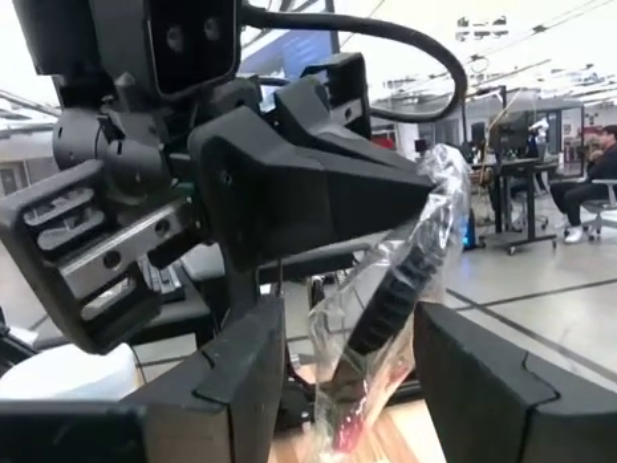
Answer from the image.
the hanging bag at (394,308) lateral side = Right.
